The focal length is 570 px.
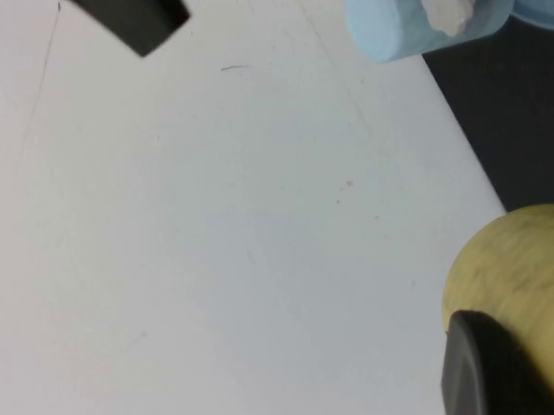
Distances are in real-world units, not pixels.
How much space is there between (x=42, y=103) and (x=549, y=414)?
0.457 m

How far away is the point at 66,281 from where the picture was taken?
0.447m

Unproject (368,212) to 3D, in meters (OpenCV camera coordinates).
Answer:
(0.086, 0.005, 0.537)

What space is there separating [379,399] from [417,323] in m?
0.079

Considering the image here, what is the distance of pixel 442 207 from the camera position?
1.842 ft

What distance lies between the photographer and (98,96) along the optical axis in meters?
0.475

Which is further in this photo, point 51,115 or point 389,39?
point 51,115

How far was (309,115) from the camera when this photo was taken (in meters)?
0.531

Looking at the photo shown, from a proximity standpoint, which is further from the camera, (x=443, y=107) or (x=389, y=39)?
(x=443, y=107)

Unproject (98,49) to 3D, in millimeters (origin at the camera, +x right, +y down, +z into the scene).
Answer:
(-148, -132, 480)

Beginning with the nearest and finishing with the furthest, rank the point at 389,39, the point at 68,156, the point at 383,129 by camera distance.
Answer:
the point at 389,39 → the point at 68,156 → the point at 383,129

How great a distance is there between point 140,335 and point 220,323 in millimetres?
65

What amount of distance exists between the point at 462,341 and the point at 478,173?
0.487 m

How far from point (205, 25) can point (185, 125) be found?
0.310 feet

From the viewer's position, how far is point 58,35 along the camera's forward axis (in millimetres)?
471

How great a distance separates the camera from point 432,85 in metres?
0.569

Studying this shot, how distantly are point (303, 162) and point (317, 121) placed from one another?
0.140 ft

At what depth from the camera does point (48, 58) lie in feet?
1.529

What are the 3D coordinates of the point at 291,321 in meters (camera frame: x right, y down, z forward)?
(0.013, 0.100, 0.501)

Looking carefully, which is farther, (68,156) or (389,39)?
(68,156)

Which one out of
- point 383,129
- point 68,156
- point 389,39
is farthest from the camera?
point 383,129

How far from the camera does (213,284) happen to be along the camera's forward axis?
1.587ft

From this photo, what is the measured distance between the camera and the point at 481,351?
96 mm
